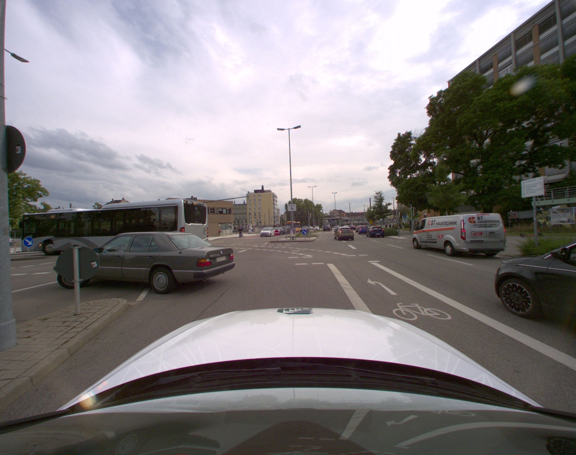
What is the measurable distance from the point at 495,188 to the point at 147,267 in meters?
33.9

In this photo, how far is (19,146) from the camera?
2.79 meters

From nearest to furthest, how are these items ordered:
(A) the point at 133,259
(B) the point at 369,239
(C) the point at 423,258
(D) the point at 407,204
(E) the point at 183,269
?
(E) the point at 183,269 → (A) the point at 133,259 → (C) the point at 423,258 → (B) the point at 369,239 → (D) the point at 407,204

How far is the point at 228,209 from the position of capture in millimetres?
46958

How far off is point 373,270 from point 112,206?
50.2ft

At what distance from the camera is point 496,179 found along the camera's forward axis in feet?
74.4

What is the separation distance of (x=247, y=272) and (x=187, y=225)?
22.1 feet

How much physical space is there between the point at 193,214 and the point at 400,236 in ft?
75.1

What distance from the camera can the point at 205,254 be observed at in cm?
492

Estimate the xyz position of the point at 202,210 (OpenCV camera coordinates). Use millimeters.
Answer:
(-5654, -979, 13597)

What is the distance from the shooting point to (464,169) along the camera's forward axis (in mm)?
26629

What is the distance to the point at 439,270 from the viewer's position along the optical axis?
7.21m

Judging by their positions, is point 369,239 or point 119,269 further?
point 369,239

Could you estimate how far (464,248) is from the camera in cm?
932

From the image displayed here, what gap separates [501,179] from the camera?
893 inches

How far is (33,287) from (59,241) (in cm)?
1176

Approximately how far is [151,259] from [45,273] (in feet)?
20.0

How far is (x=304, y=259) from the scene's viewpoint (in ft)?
32.1

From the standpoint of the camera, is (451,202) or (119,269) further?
(451,202)

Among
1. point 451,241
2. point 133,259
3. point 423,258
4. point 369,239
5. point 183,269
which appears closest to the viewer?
point 183,269

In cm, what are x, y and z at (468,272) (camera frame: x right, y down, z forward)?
(551, 143, 674)

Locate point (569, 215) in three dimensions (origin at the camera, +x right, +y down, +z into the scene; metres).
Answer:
(20.59, -0.75, 15.97)

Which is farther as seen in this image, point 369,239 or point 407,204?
point 407,204
